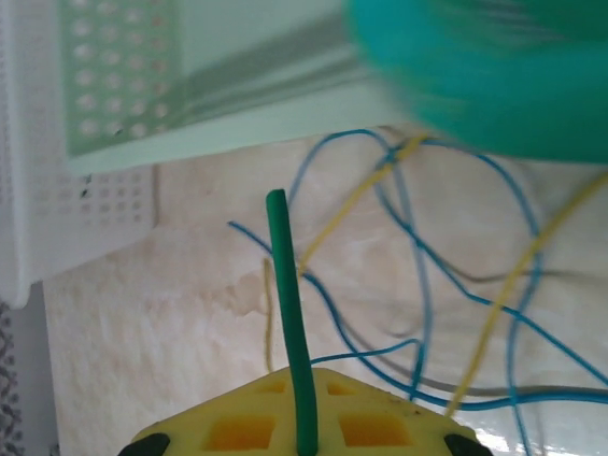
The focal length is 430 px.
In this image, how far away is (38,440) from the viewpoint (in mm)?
671

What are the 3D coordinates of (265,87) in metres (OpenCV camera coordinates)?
(-0.022, -0.080, 0.241)

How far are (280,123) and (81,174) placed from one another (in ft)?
0.545

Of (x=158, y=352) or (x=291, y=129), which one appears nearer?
(x=291, y=129)

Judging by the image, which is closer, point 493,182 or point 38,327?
point 493,182

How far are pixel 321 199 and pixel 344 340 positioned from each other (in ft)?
0.238

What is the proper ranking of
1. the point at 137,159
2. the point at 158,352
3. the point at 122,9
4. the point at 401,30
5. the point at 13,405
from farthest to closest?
the point at 13,405
the point at 158,352
the point at 122,9
the point at 137,159
the point at 401,30

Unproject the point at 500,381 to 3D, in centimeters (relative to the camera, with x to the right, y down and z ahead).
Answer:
(7.5, 5.9, 16.0)

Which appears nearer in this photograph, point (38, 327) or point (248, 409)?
point (248, 409)

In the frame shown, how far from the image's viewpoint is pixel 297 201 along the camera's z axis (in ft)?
0.760

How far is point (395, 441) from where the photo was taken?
7.0 cm

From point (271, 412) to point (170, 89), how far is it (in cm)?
27.1

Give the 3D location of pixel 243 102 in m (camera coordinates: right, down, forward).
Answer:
(-0.036, -0.076, 0.255)

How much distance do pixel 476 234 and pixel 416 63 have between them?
0.118 meters

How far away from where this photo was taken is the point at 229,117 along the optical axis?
13.1 cm

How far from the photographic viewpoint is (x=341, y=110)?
3.97 inches

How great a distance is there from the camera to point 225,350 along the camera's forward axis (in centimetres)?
29.3

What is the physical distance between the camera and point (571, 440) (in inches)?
5.67

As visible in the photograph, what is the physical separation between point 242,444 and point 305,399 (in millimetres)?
17

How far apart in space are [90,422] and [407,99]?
59.4 centimetres

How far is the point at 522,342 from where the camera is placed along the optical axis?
0.154m

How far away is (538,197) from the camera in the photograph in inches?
5.75

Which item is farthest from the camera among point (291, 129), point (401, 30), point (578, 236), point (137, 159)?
point (137, 159)
